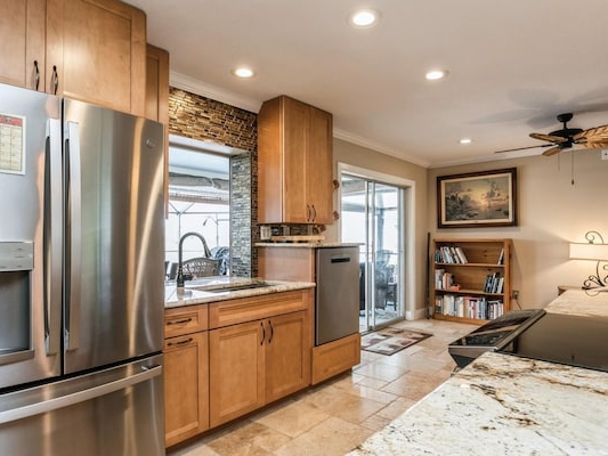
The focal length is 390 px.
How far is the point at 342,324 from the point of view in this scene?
3461 millimetres

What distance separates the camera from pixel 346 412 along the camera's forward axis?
2796 millimetres

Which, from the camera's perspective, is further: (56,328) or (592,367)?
(56,328)

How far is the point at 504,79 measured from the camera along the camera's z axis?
303 cm

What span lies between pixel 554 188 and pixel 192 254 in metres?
4.86

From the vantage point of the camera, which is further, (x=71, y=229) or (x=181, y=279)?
(x=181, y=279)

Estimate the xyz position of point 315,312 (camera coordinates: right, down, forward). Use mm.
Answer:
(93, 703, 3178)

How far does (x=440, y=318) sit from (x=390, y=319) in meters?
0.91

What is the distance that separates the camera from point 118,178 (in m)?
1.67

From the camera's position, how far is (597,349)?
1.20m

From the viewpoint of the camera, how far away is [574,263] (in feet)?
16.7

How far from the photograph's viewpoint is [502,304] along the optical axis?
216 inches

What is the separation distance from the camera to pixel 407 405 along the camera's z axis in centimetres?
290

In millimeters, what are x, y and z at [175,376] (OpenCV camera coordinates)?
(-740, 854, 2182)

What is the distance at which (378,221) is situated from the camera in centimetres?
546

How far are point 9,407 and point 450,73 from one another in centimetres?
319

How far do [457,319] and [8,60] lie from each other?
232 inches

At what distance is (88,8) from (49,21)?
9.1 inches

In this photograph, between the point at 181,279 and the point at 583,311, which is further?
the point at 181,279

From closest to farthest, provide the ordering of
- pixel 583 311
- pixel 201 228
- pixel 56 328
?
pixel 56 328 → pixel 583 311 → pixel 201 228

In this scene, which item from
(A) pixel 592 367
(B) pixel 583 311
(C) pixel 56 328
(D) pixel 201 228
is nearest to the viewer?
(A) pixel 592 367

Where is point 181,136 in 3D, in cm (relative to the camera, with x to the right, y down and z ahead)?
(-93, -69, 291)

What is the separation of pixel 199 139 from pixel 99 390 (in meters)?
2.01
